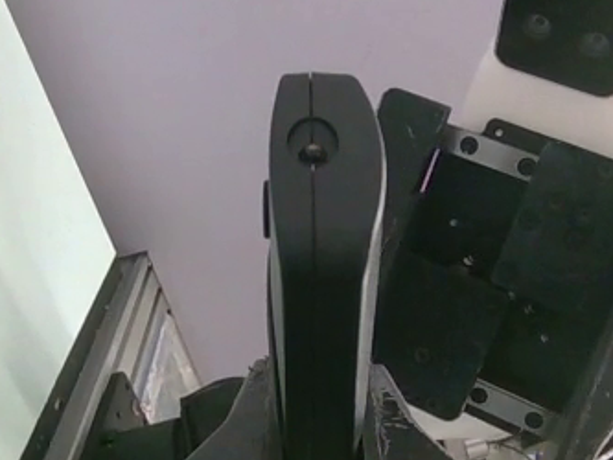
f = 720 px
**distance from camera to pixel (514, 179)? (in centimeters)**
23.1 centimeters

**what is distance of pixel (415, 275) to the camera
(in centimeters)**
24.0 centimeters

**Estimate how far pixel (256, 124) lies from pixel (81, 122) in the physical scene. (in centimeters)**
17.9 centimeters

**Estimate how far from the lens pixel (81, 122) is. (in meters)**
0.753 meters

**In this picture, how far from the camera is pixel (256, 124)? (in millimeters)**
761 millimeters

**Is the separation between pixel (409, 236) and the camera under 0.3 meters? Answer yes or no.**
yes

